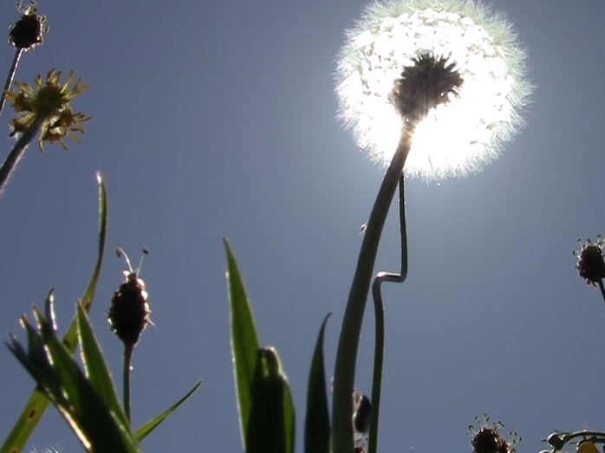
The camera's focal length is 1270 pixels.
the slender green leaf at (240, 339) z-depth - 339 mm
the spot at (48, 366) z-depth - 318 mm
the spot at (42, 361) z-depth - 318 mm
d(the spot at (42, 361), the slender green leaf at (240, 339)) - 51 mm
